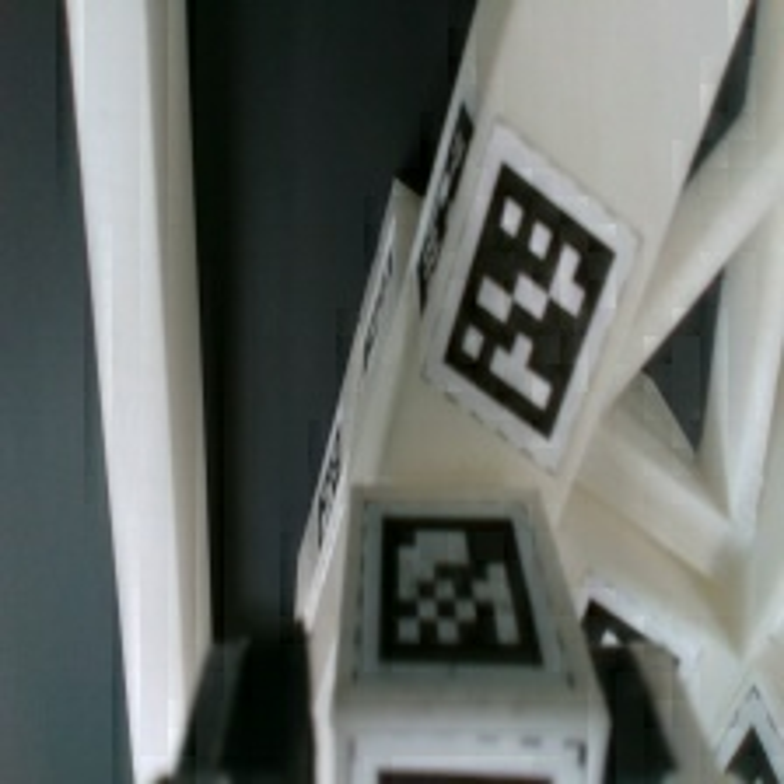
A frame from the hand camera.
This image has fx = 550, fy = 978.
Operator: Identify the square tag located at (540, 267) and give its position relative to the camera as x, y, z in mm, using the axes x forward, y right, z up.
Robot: [83, 21, 10]
